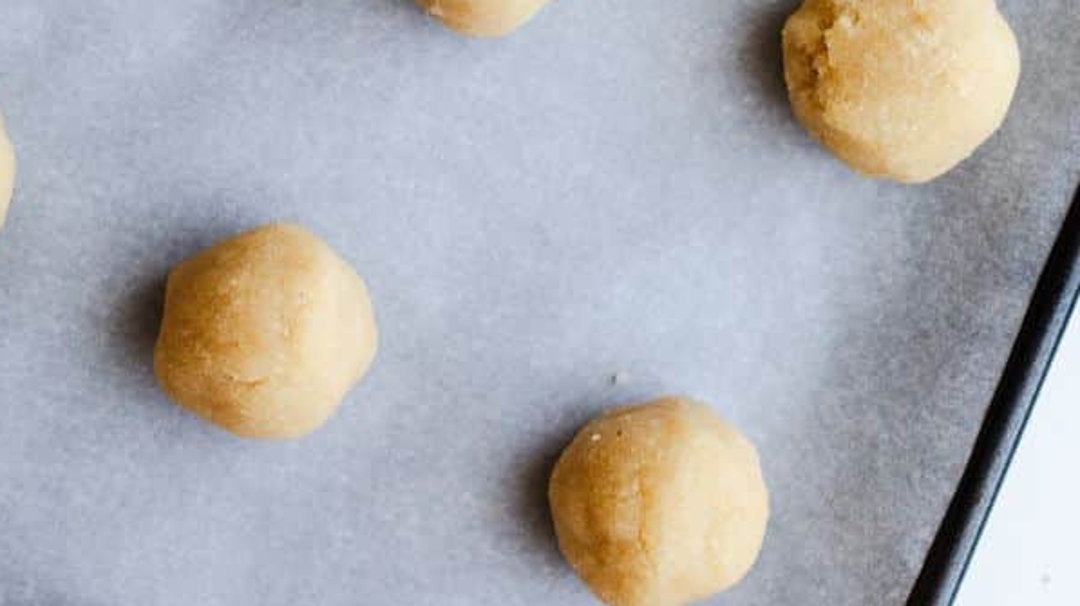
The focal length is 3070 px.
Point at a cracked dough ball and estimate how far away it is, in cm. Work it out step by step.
Pixel: (901, 66)
Edge pixels: (786, 24), (1010, 104)
Size in pixels = √((1010 − 786)² + (104 − 24)²) = 238 px
Physical size ≈ 4.1 cm
Depth = focal length × physical size ÷ size in pixels = 3070 × 4.1 ÷ 238 = 52.9 cm
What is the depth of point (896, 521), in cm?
53.5
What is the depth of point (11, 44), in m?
0.533
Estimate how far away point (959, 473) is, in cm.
53.5
